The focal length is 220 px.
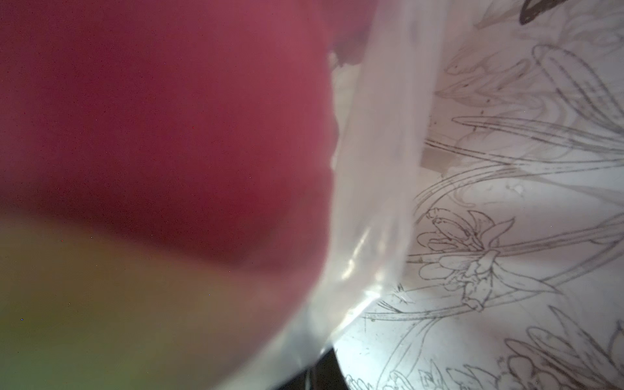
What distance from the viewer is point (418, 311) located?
11.5cm

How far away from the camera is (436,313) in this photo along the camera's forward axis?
0.110m

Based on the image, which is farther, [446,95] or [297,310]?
[446,95]

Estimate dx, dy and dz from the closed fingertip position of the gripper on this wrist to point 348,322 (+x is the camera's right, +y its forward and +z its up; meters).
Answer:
(0.026, 0.045, -0.027)

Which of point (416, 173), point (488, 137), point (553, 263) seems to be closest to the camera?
point (553, 263)

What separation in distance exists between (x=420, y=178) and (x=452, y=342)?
0.078m

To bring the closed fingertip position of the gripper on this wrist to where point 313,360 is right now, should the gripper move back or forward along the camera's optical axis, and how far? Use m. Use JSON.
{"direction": "back", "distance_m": 0.030}

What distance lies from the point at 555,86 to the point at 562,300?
0.277 ft

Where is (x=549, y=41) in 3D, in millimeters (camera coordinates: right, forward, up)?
(113, 101, 65)

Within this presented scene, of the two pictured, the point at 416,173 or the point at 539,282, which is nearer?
the point at 539,282

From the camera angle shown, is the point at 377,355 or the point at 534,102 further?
the point at 377,355

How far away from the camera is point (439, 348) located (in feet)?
0.348

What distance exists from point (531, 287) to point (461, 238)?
0.029 metres

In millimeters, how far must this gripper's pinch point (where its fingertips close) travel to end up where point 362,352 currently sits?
63

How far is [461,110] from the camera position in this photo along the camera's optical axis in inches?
4.78

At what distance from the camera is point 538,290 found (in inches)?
3.47

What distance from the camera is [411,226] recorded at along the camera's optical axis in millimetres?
127

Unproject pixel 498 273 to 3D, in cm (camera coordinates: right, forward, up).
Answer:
(8.6, 9.7, -3.4)

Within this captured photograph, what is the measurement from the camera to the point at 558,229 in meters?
0.088

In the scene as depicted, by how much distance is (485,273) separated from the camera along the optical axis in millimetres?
100

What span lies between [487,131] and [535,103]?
2.0 centimetres

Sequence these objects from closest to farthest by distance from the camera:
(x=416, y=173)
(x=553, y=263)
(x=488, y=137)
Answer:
(x=553, y=263) < (x=488, y=137) < (x=416, y=173)

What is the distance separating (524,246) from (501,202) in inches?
0.75

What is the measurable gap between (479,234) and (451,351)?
0.175ft

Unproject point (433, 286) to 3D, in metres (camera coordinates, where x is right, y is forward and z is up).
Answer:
(0.066, 0.114, -0.046)

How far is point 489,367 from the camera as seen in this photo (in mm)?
93

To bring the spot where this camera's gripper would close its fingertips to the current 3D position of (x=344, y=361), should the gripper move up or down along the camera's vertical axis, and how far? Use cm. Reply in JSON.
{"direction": "down", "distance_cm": 4.9}
